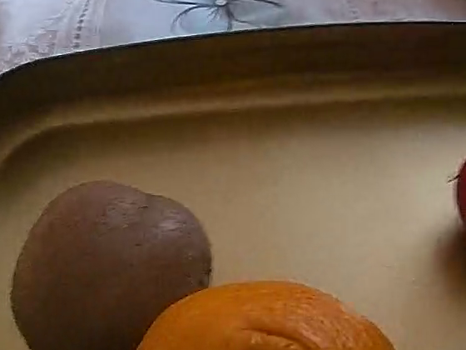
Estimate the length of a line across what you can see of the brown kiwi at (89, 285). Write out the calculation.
True span: about 6.1 cm
Endpoints: (29, 348), (171, 199)
Span in pixels = sqrt((171 - 29)^2 + (348 - 199)^2) = 206 px
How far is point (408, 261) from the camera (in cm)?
21.2
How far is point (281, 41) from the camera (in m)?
0.234
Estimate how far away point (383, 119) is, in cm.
24.5
